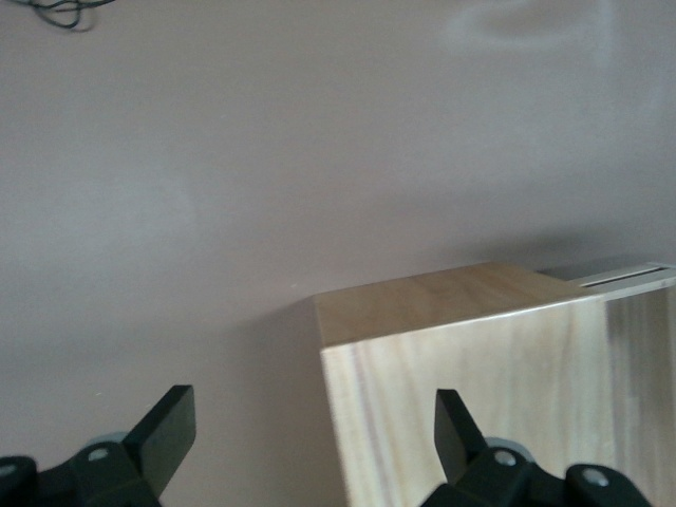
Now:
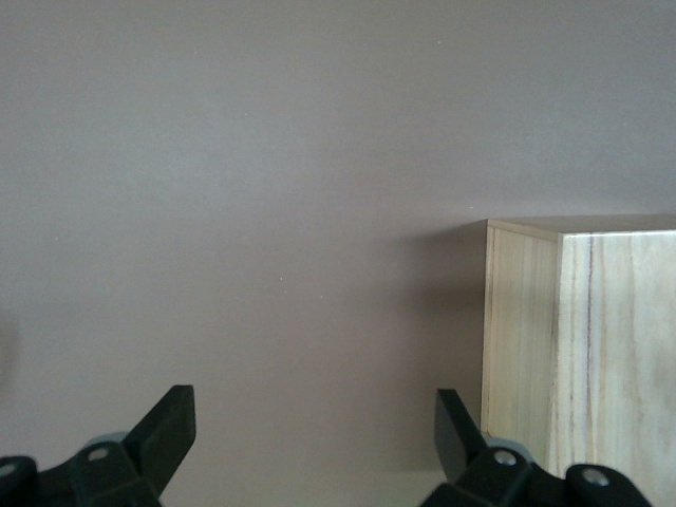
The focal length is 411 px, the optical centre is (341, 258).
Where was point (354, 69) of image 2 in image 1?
[134, 157]
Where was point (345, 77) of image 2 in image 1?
[126, 167]
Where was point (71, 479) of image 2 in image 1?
on the gripper
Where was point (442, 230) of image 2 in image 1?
[266, 314]
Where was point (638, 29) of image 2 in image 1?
[432, 77]
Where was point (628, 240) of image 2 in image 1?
[397, 343]
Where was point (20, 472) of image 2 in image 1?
on the gripper
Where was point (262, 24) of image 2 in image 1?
[16, 121]
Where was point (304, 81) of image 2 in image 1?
[80, 178]
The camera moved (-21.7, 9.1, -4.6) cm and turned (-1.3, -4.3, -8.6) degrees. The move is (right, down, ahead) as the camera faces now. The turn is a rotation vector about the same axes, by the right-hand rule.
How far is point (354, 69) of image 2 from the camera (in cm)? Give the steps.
In image 1: (134, 157)
Lens distortion: small
With the camera's turn undone = (134, 157) rotated by (1.3, 4.3, 8.6) degrees = (187, 124)
Parallax in x = 187 - 354 = -167 px
Pixels from centre = 187 - 341 = -154 px
Depth = (focal length * move right - pixels from centre * move ahead) / parallax = (411 * (-21.7) - (-154) * (-4.6)) / (-167) = (-8918.7 - 708.4) / (-167) = -9627.1 / (-167) = 57.6 cm
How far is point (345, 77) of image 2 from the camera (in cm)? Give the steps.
In image 1: (126, 167)
Lens distortion: small
With the camera's turn undone = (126, 167) rotated by (1.3, 4.3, 8.6) degrees = (179, 132)
Parallax in x = 179 - 345 = -166 px
Pixels from centre = 179 - 341 = -162 px
Depth = (focal length * move right - pixels from centre * move ahead) / parallax = (411 * (-21.7) - (-162) * (-4.6)) / (-166) = (-8918.7 - 745.2) / (-166) = -9663.9 / (-166) = 58.2 cm
